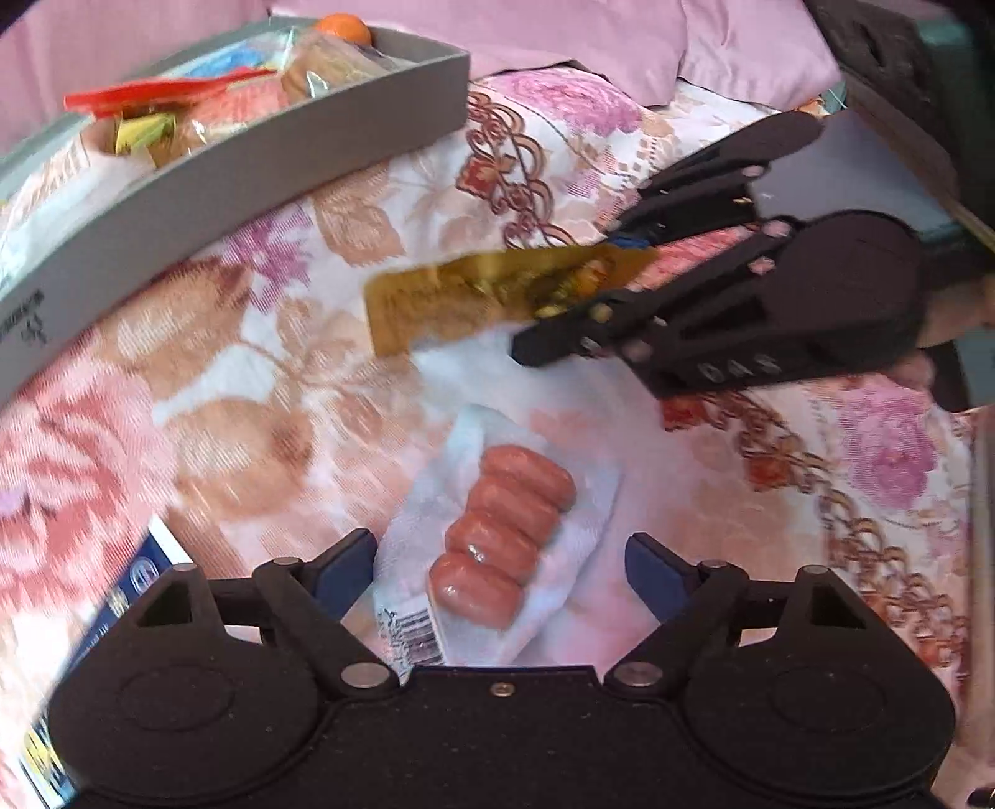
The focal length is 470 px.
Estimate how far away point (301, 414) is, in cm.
16.6
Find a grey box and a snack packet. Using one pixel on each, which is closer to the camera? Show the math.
Grey box: pixel (194, 200), depth: about 10.5 cm
Snack packet: pixel (420, 633), depth: about 13.7 cm
Depths: 10.5 < 13.7
Closer to the camera: grey box
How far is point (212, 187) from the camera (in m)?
0.106
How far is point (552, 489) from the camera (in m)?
0.158
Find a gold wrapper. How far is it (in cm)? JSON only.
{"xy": [451, 302], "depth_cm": 14.9}
